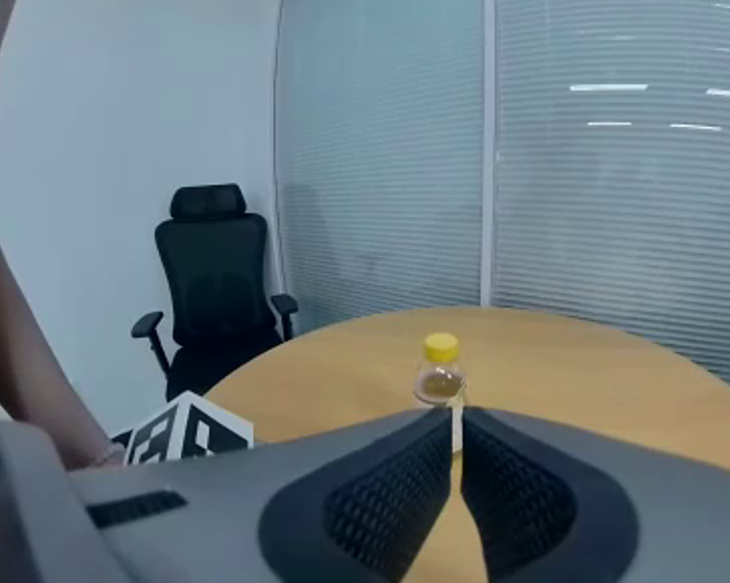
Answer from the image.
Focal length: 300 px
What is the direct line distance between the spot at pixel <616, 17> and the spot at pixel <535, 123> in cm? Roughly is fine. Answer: 39
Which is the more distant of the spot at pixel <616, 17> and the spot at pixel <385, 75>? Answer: spot at pixel <385, 75>
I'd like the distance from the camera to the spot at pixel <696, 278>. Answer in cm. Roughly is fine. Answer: 48
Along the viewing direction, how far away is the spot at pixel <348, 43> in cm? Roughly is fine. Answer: 98
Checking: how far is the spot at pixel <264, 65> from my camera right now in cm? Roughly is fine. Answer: 131
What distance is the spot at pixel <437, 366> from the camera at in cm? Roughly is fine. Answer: 35
